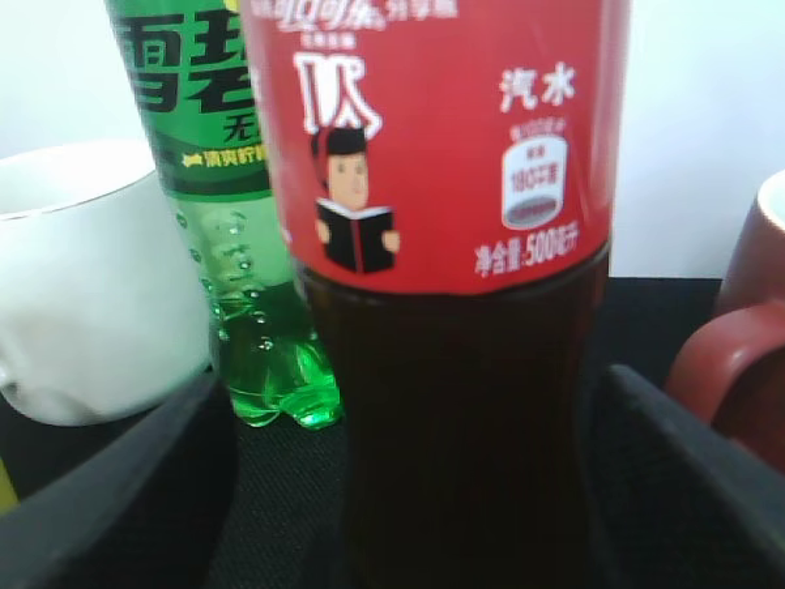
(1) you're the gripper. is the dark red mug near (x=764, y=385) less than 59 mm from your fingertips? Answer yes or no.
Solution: no
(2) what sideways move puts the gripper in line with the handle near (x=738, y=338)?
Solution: 8.0 cm right to line up with the handle near (x=738, y=338).
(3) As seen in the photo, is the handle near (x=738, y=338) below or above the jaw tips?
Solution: The handle near (x=738, y=338) appears above the jaw tips in the photo.
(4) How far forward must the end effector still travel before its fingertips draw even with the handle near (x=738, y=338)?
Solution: The handle near (x=738, y=338) is 3.6 cm ahead.
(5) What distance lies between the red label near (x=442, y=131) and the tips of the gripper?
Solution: Something like 5.8 cm.
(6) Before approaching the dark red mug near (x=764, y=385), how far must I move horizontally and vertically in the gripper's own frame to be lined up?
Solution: The in-plane displacement from the gripper axis to the dark red mug near (x=764, y=385) amounts to 9.4 cm right and 2.1 cm down.
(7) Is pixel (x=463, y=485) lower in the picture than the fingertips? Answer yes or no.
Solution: Yes.
